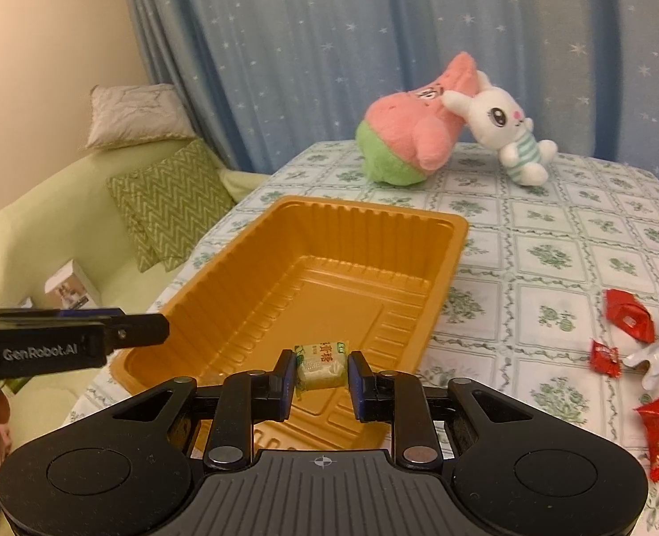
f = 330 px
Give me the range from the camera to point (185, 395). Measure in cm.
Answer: About 7.7 centimeters
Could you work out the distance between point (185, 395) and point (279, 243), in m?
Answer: About 0.293 meters
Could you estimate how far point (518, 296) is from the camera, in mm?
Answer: About 280 millimeters
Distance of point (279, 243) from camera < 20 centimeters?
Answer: No
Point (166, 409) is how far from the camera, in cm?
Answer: About 6.8 centimeters
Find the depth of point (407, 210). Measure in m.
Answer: About 0.311 meters
